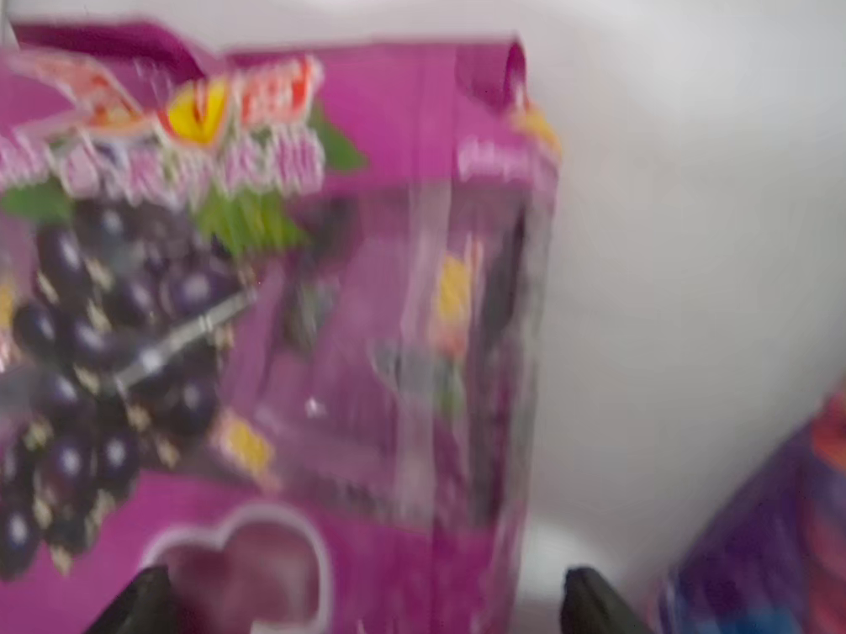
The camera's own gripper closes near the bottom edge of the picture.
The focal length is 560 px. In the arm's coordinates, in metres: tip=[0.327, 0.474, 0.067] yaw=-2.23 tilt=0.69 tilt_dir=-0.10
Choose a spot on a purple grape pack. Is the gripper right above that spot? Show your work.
Purple grape pack: pixel (232, 340)
Where the gripper would land: (357, 599)
Offset right in the image ≈ -0.023 m
Offset up in the image ≈ 0.040 m
Image right, in the arm's axes = (cos(yaw), sin(yaw)) = (cos(-2.23), sin(-2.23)) = (-0.612, -0.790)
Image up, in the arm's axes = (-sin(yaw), cos(yaw)) = (0.790, -0.612)
Move = offset right * image right + offset up * image up = -0.023 * (-0.612, -0.790) + 0.040 * (0.790, -0.612) = (0.046, -0.006) m
Goal = tip + move = (0.327, 0.474) + (0.046, -0.006) = (0.373, 0.468) m
Distance to move = sqrt(0.046^2 + (-0.006)^2) = 0.046 m
Lined up (within 0.02 m)? 0.046 >= 0.02, so no
